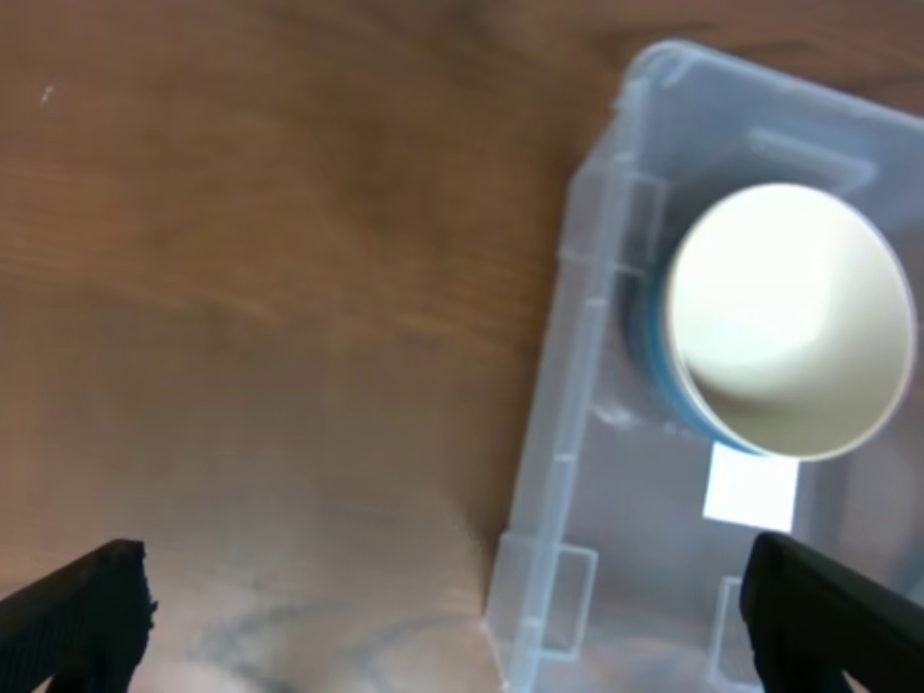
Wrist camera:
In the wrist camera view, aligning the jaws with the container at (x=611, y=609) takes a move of 13.0 centimeters right and 29.5 centimeters down.
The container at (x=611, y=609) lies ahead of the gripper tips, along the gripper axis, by 25.0 centimeters.
